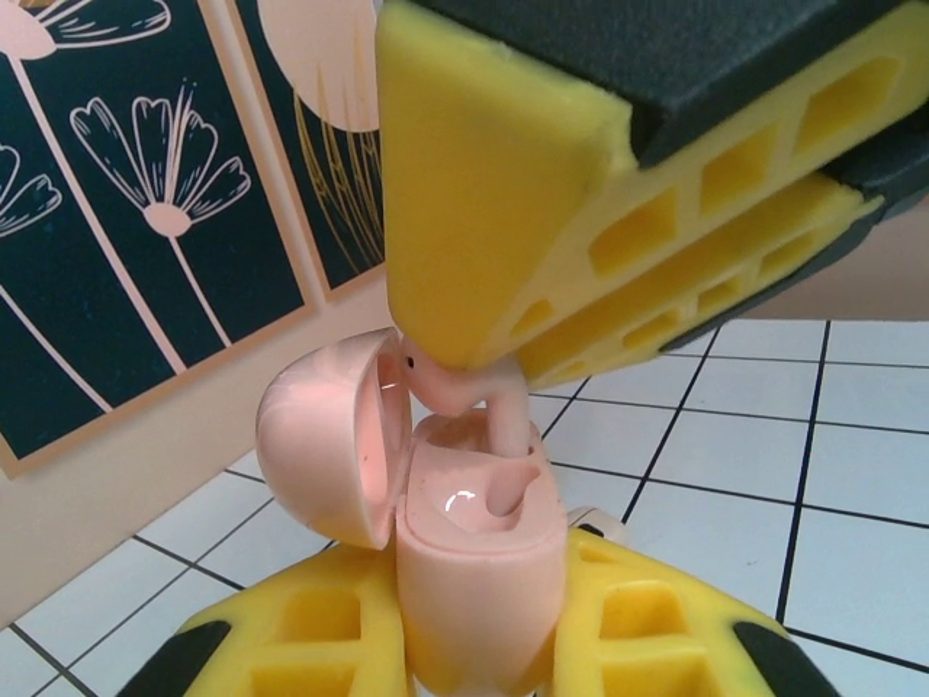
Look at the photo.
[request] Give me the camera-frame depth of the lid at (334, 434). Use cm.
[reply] ~6.8 centimetres
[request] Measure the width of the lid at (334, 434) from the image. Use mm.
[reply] ~21 millimetres
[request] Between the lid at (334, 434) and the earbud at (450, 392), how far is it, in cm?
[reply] ~1.7 centimetres
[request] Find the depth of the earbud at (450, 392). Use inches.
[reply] ~3.0 inches
